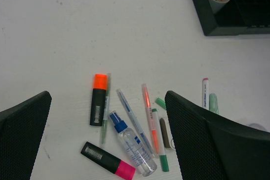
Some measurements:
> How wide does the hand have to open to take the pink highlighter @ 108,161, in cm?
about 2.6 cm
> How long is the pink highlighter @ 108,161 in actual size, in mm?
about 103 mm
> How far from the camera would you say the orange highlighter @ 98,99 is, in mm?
about 378 mm
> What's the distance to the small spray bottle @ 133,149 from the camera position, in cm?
about 34.9 cm
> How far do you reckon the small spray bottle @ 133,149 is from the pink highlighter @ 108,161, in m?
about 0.049 m
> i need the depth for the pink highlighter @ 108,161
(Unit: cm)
about 34.0 cm
